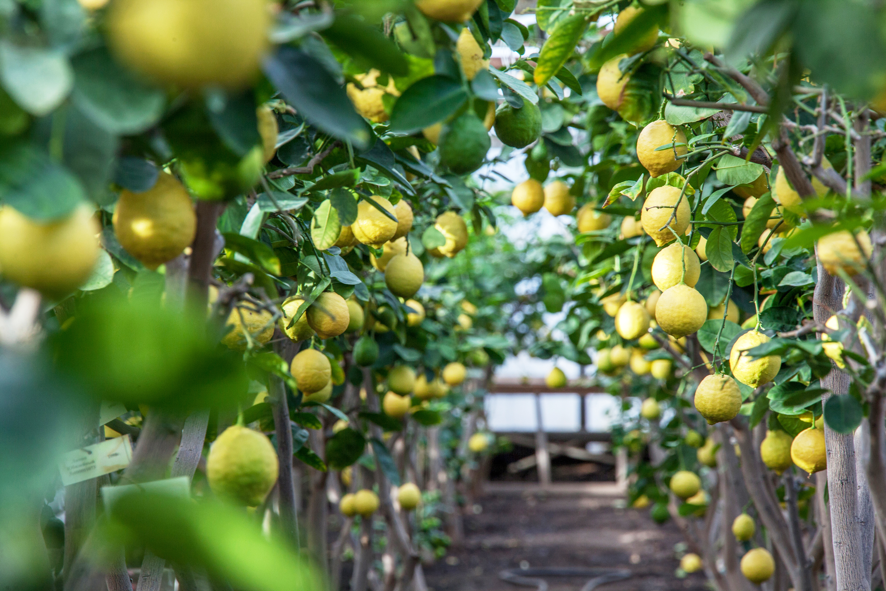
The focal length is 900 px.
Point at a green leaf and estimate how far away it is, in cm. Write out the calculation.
Position in the image: (427, 103)
Edges: (391, 124), (461, 84)
Size in the image = sqrt((461 - 391)^2 + (124 - 84)^2) = 81 px
Physical size: about 8.2 cm
Depth = focal length * physical size / size in the image = 900 * 8.2 / 81 = 91.1 cm
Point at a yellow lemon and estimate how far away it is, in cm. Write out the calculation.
Position in the image: (242, 466)
Edges: (233, 425), (251, 506)
Size in the image = sqrt((251 - 233)^2 + (506 - 425)^2) = 83 px
Physical size: about 8.3 cm
Depth = focal length * physical size / size in the image = 900 * 8.3 / 83 = 90.0 cm
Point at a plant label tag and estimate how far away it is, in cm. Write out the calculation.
Position in the image: (96, 460)
Edges: (61, 473), (131, 447)
Size in the image = sqrt((131 - 61)^2 + (473 - 447)^2) = 75 px
Physical size: about 8.6 cm
Depth = focal length * physical size / size in the image = 900 * 8.6 / 75 = 103.2 cm
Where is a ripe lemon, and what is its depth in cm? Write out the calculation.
Position in the image: (155, 221)
Edges: (135, 256), (179, 183)
Size in the image = sqrt((179 - 135)^2 + (256 - 183)^2) = 85 px
Physical size: about 8.0 cm
Depth = focal length * physical size / size in the image = 900 * 8.0 / 85 = 84.7 cm
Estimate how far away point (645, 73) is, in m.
1.17
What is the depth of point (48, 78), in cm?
70.2
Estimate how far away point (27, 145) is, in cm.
74.7
